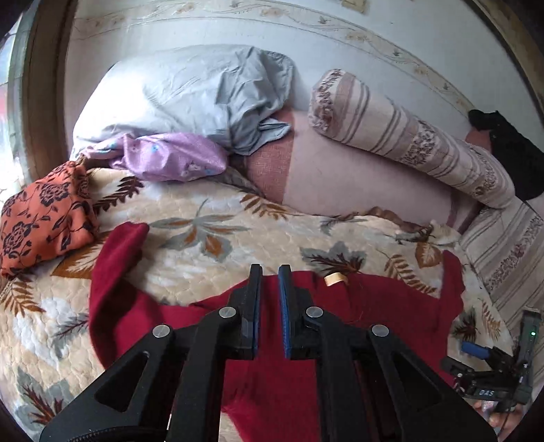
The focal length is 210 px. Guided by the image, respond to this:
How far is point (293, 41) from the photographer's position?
1.726ft

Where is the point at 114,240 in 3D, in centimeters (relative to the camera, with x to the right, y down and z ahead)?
(-23.1, 2.9, 25.2)

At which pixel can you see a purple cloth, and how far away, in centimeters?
(168,156), 35.7 centimeters

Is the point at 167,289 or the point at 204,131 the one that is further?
the point at 204,131

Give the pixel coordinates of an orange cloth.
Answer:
(46, 215)

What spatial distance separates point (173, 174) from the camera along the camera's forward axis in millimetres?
377

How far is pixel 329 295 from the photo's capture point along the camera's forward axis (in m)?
0.313

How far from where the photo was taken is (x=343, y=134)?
0.445 m

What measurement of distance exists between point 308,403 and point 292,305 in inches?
7.78

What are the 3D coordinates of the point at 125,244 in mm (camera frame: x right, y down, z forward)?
(-208, 33, 252)

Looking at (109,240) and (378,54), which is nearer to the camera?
(109,240)

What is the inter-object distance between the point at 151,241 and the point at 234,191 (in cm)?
21.0

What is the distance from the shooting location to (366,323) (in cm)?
28.2

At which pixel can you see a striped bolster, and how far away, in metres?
[412, 138], 0.382 metres

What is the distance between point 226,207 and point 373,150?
1.227 feet

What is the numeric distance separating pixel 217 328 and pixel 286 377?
19.8 cm

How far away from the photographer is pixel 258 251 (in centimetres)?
36.9

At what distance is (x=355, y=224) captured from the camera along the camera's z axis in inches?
20.35

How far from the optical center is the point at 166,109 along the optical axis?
0.412 m

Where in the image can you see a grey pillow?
[174, 94]

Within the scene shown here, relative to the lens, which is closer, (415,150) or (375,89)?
(415,150)
